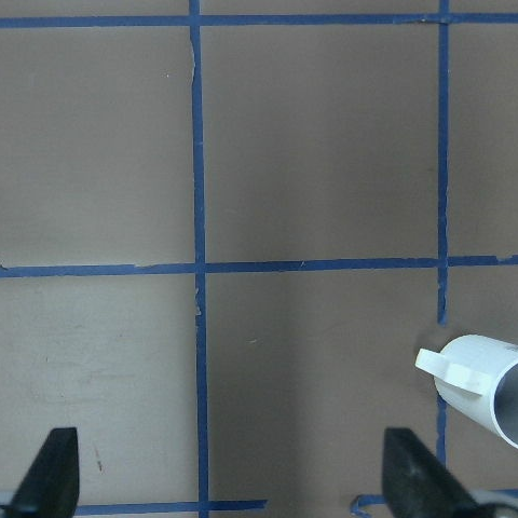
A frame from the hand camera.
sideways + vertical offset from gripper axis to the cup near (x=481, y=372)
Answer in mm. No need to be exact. The gripper should go 231 mm right and 62 mm down.
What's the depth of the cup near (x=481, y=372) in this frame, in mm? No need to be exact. 414 mm from the camera.
